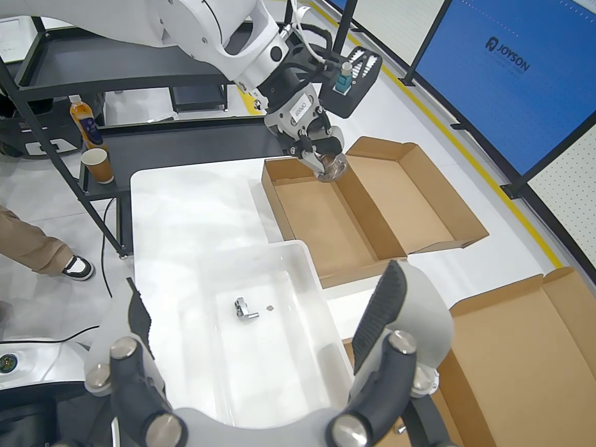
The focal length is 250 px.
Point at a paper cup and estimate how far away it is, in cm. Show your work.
Pixel: (98, 166)
Edges: (91, 148), (102, 184)
Span in pixels = √((102 − 91)² + (184 − 148)²) = 38 px
True span ≈ 10.7 cm
Distance = focal length × true span ÷ span in pixels = 250 × 10.7 ÷ 38 = 70.4 cm
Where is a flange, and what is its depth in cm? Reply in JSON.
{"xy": [332, 166], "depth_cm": 39.4}
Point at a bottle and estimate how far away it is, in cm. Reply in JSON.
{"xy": [84, 119], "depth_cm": 71.8}
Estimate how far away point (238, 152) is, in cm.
89.2
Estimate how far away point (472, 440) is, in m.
0.382
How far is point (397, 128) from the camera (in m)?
1.710
